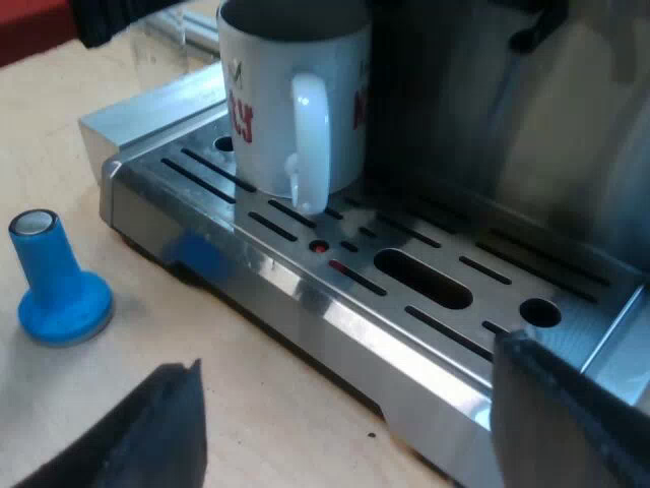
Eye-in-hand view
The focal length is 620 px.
(1) Work out how far pixel (334, 341) is from the blue tamper at (59, 290).
Solution: Roughly 15.6 centimetres
(2) Measure how far pixel (483, 402) and pixel (44, 134) are from each other.
Solution: Roughly 42.3 centimetres
